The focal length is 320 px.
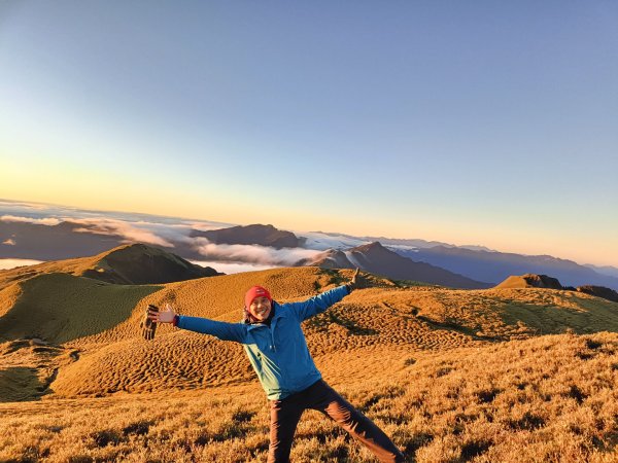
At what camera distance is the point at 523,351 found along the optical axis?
12.1m

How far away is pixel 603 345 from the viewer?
11297 mm

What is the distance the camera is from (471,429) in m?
6.35

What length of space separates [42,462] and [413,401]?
8131 mm

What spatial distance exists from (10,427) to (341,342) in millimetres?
21698

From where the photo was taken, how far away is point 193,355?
2544 cm

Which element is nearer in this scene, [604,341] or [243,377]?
[604,341]

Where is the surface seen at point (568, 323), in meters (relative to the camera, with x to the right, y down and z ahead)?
(26.80, 9.54, 33.12)

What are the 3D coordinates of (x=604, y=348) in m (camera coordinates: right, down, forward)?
(10.05, 3.98, 10.90)

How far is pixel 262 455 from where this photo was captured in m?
5.93

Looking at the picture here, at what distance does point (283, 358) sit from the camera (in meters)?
4.33

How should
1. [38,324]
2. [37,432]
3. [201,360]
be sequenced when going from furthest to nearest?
[38,324] > [201,360] > [37,432]

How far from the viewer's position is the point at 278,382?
4.34 metres

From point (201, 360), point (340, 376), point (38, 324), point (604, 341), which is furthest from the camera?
point (38, 324)

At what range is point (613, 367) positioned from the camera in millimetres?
9047

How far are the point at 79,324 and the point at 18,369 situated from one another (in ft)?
95.2

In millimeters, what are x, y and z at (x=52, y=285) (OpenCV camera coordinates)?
(-54435, 11454, 67812)

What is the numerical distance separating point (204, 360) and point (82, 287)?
5968 centimetres

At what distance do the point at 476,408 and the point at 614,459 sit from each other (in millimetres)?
2988

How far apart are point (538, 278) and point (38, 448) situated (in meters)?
87.2

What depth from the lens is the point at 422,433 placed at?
645cm

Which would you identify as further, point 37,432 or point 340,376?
point 340,376

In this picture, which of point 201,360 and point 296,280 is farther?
point 296,280
